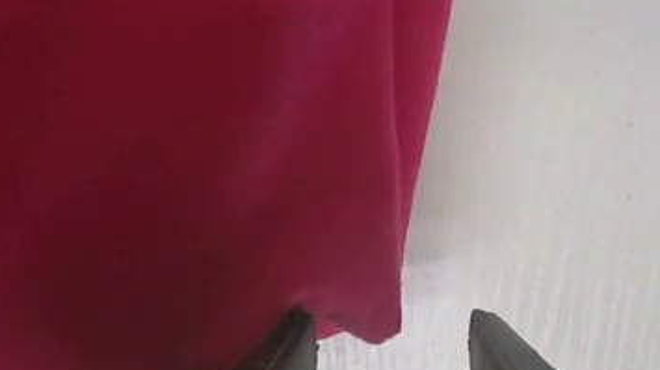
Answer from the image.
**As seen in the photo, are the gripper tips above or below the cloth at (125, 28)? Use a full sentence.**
The gripper tips appear below the cloth at (125, 28) in the photo.

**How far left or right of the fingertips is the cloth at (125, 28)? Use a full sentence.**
The arm's lateral step to align the jaws with the cloth at (125, 28) is 40 mm to the left.

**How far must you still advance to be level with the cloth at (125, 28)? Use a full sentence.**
The fingertips would come level with the cloth at (125, 28) after a forward move of 14 mm.

